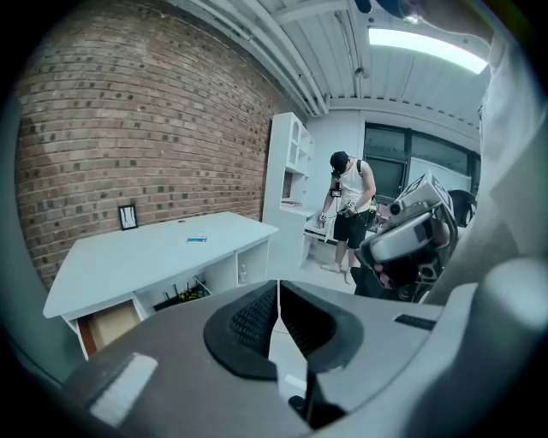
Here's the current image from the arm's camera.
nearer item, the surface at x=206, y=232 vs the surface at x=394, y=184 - the surface at x=206, y=232
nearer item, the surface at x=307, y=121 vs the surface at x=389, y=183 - the surface at x=389, y=183
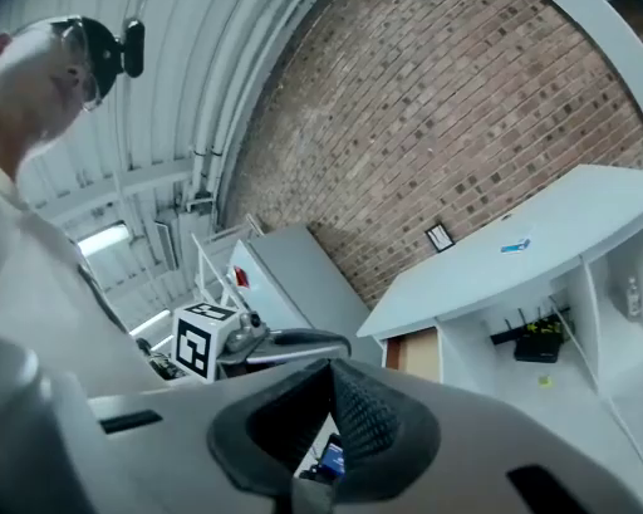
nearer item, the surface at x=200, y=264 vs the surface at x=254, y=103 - the surface at x=254, y=103
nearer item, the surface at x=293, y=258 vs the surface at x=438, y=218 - the surface at x=438, y=218
